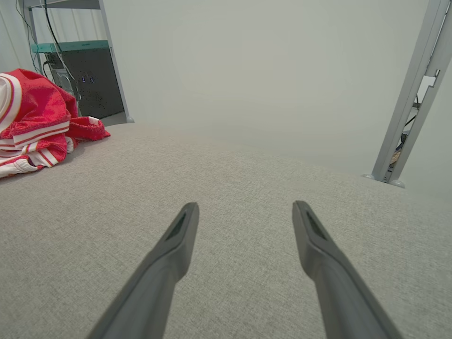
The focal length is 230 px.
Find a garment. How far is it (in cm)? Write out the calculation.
Position in the image: (26, 124)
Endpoints: (9, 72), (37, 169)
Apparent size = √((37 - 9)² + (169 - 72)²) = 101 px
Real size ≈ 14.0 cm
Distance = focal length × real size / apparent size = 230 × 14.0 / 101 = 31.9 cm
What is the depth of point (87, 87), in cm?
143.9
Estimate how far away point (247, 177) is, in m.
0.331
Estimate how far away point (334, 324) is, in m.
0.064
